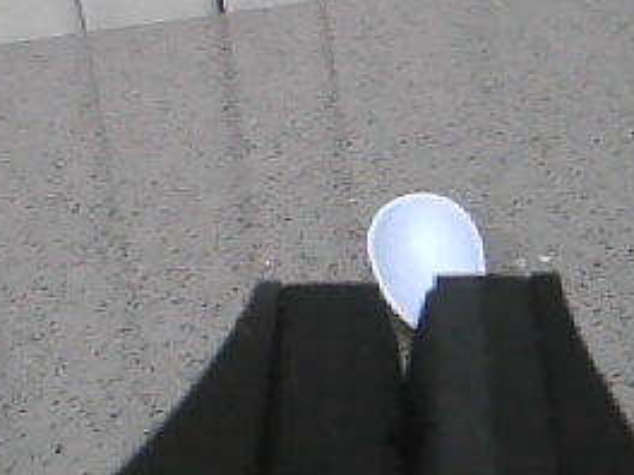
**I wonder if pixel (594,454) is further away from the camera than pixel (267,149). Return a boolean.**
False

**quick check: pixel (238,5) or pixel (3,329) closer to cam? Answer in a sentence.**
Pixel (3,329) is in front.

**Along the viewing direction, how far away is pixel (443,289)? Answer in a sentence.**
That's 4.2 inches.

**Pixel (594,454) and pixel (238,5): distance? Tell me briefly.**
Estimated: 25.1 inches.

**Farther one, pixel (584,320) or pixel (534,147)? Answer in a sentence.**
The farther one is pixel (534,147).

